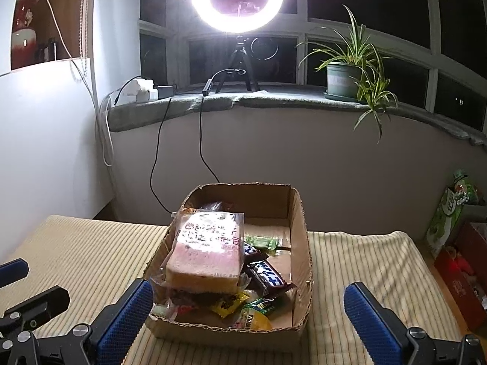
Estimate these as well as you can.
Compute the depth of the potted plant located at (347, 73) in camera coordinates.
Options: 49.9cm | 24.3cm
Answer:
49.9cm
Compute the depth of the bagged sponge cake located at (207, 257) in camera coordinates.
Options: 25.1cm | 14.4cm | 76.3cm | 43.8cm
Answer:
25.1cm
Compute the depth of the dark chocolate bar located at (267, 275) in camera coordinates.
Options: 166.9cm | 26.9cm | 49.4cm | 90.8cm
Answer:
26.9cm
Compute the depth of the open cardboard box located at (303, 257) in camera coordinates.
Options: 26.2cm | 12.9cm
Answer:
26.2cm
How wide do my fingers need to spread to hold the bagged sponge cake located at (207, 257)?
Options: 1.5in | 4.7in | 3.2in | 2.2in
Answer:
3.2in
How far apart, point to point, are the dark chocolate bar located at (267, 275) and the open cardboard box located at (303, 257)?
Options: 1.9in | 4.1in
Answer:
1.9in
